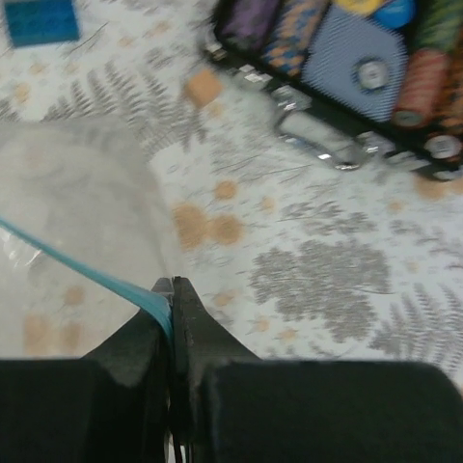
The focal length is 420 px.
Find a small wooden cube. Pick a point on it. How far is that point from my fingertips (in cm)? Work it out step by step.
Where the fingertips would meet: pixel (173, 287), depth: about 14.9 cm
Small wooden cube: pixel (204, 87), depth: about 38.8 cm
Ahead = object depth - fingertip depth = 38.8 - 14.9 = 23.9 cm
Right of the fingertips: about 2.7 cm
Down from the fingertips: about -15.7 cm
Distance = sqrt(ahead^2 + right^2 + down^2) = sqrt(23.9^2 + 2.7^2 + (-15.7)^2) = 28.7 cm
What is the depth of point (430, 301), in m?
0.443
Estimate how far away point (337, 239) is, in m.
0.428
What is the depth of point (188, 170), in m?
0.404
